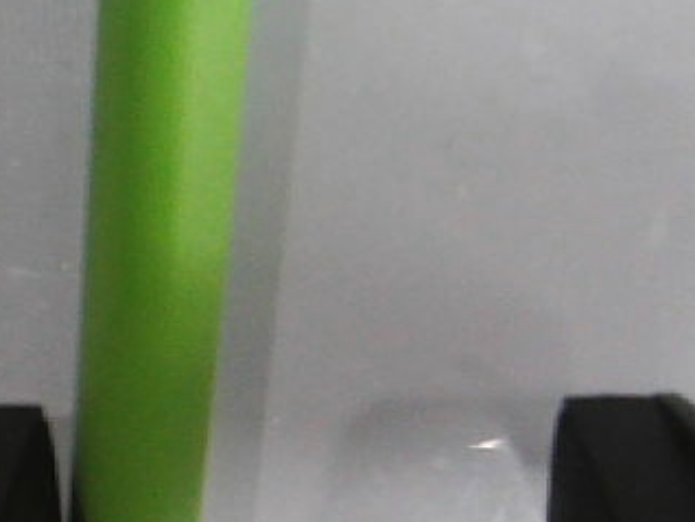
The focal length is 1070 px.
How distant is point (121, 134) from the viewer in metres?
0.103

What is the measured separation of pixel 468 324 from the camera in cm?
12.6

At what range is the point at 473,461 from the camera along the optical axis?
13.1 centimetres

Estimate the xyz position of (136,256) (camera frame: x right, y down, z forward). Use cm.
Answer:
(-2.1, 0.0, 10.6)

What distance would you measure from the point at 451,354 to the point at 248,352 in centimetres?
2.4

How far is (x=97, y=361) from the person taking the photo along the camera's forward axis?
0.111 meters

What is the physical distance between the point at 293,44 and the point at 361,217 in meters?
0.021

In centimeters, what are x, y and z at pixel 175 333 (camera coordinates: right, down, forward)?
(-1.7, 0.7, 10.9)

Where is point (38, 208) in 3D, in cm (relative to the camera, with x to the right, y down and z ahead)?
(-3.5, -0.6, 12.1)

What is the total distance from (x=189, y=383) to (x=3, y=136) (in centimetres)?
3.5

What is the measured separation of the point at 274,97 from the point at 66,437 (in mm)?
47

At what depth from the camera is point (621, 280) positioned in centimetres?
12.5

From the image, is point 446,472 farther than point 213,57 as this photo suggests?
Yes

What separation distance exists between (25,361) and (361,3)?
0.057m

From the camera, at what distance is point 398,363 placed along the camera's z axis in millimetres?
127

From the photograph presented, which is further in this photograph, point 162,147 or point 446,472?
point 446,472

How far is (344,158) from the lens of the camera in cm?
12.0

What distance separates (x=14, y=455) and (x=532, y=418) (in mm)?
61

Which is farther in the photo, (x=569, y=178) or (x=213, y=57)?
(x=569, y=178)

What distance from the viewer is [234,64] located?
0.104 metres

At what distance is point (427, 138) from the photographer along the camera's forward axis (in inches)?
4.71
